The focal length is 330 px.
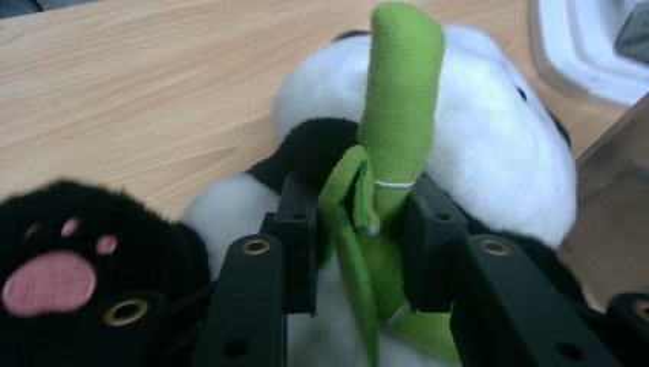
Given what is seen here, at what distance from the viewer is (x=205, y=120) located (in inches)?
9.11

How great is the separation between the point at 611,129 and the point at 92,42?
0.348 metres

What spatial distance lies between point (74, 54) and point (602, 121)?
420 millimetres

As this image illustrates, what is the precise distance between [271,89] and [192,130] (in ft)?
0.219

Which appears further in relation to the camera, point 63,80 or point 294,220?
point 63,80

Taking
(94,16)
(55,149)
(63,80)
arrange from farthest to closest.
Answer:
(94,16) → (63,80) → (55,149)

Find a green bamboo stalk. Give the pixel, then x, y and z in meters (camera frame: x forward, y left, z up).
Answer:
[398,98], at (0.080, -0.018, 0.020)

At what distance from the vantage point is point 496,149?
0.389ft

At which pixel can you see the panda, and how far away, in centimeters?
(498, 144), 11.9 centimeters

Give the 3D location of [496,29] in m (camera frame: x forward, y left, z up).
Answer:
(0.318, -0.166, 0.149)

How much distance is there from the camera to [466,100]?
0.120 m

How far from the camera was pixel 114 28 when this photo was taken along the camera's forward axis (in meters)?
0.272

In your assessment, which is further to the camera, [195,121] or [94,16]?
[94,16]

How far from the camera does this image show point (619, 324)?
0.055 m

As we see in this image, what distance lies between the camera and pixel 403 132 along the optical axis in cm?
8.2

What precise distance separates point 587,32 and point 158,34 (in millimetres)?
391

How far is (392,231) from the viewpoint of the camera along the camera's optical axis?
91 millimetres

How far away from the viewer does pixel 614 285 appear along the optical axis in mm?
178

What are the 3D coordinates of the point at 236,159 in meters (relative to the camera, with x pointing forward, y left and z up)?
(0.217, 0.057, 0.016)
